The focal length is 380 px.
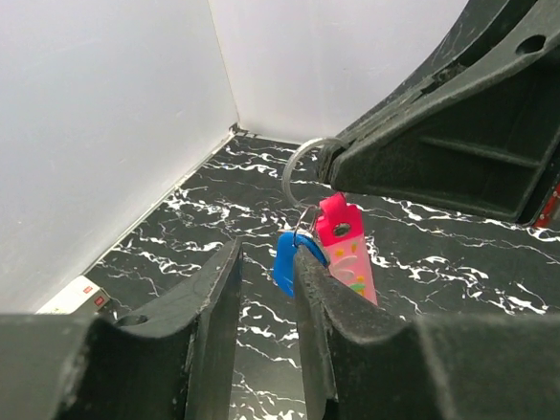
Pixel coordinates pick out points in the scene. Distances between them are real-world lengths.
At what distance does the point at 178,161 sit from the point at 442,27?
0.551 m

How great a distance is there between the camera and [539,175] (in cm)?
14.4

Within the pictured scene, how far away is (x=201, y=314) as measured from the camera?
0.259 feet

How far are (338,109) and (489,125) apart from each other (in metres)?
0.646

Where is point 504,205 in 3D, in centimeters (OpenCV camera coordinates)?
(9.1, -0.2, 15.3)

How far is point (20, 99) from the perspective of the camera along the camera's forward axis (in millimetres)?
527

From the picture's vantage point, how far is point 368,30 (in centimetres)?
63.3

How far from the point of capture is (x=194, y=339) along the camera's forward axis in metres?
0.066

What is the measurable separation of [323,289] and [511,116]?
108 millimetres

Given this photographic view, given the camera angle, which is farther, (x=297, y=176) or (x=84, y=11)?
(x=297, y=176)

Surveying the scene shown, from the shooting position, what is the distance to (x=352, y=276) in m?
0.151

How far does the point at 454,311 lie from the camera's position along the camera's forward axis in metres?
0.463

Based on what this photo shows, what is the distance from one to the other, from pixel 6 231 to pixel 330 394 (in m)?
0.637

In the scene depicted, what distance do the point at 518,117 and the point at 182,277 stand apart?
0.520 m

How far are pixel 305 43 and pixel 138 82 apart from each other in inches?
12.73

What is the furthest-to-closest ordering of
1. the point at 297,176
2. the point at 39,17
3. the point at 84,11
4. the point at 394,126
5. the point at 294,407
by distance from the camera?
1. the point at 297,176
2. the point at 84,11
3. the point at 39,17
4. the point at 294,407
5. the point at 394,126

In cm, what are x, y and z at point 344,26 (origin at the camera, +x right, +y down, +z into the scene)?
(11.2, -32.0, 64.9)

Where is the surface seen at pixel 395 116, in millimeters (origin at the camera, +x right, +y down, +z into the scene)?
(42, -34, 135)

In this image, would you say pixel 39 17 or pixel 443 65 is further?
pixel 39 17

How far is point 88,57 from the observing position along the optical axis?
597 millimetres

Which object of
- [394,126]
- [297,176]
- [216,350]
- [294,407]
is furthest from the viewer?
[297,176]

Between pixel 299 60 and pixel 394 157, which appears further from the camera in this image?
pixel 299 60

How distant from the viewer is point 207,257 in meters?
0.606
